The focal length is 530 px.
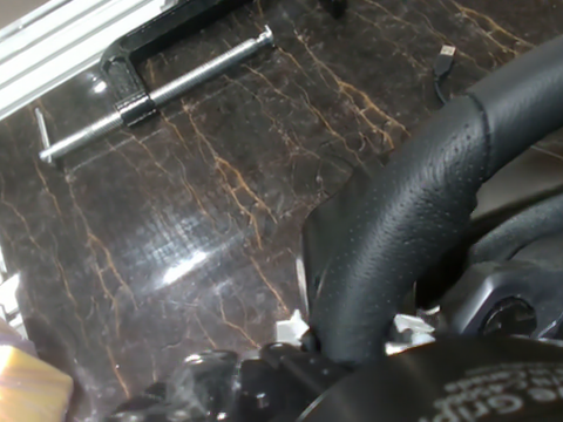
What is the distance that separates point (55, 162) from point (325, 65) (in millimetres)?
307

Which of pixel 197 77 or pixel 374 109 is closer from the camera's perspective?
pixel 374 109

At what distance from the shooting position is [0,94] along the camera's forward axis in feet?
2.118

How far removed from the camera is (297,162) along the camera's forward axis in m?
0.506

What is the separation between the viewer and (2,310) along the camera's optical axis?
0.493 m

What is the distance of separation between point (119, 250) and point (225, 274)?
0.113 metres

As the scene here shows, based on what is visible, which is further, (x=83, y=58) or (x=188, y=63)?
(x=83, y=58)

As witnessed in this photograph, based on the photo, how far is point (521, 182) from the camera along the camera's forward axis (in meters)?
0.288

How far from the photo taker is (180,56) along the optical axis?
607 mm

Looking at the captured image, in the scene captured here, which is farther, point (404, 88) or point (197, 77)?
point (197, 77)

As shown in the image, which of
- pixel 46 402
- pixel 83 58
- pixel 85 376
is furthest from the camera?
pixel 83 58

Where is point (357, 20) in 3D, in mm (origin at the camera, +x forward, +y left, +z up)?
(576, -81, 204)

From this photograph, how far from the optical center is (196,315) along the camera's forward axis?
45.1 cm

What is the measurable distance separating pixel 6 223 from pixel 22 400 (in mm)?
230

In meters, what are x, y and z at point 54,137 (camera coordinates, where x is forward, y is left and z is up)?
(0.587, 0.255, 0.082)

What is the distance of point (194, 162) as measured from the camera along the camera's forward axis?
0.531 m

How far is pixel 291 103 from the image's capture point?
1.776ft

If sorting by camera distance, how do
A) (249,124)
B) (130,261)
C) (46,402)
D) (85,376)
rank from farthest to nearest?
(249,124) → (130,261) → (85,376) → (46,402)

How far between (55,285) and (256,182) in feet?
0.702

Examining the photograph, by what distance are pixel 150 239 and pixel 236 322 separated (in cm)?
12.2

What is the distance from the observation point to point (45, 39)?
0.679 meters

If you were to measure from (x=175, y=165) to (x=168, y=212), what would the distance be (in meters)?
0.054

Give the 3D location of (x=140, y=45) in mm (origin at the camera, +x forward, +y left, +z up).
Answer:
(602, 161, 190)
